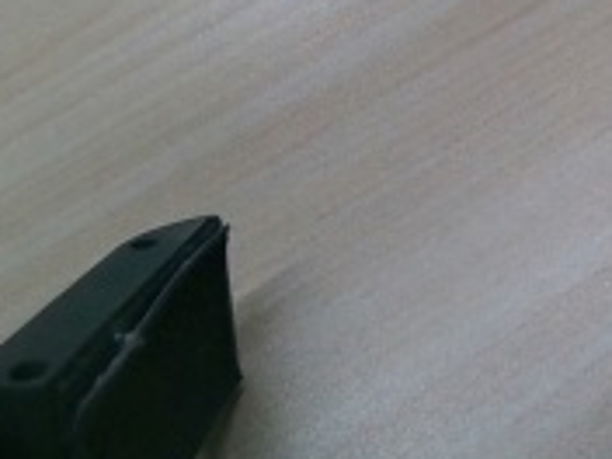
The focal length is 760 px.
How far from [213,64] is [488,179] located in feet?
0.17

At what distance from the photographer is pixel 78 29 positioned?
143 mm

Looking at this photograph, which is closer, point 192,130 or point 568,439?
point 568,439

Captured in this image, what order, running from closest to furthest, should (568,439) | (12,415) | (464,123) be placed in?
(12,415)
(568,439)
(464,123)

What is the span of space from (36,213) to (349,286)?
50mm

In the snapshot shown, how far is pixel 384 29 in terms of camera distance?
5.13 inches

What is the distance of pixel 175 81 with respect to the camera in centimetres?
13.3

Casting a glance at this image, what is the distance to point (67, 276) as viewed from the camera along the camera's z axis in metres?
0.12

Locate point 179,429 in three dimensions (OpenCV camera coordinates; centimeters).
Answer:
(-1.3, 2.1, 8.4)

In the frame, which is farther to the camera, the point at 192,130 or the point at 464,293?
the point at 192,130

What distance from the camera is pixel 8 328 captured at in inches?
4.58

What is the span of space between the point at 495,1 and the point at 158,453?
0.305 ft

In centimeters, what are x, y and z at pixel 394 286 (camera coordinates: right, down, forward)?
(1.3, 0.8, 10.9)

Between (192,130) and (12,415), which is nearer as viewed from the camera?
(12,415)

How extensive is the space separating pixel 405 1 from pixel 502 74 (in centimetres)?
2.4

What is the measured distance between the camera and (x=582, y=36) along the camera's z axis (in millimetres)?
123

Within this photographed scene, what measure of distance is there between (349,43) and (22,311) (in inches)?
2.56

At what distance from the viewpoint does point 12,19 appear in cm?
14.6

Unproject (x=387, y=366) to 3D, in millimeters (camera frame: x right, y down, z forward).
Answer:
(12, 19, 105)

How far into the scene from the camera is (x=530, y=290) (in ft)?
0.35

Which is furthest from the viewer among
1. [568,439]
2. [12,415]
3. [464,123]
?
[464,123]

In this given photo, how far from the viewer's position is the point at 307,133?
0.403 ft

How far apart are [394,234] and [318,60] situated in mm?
36
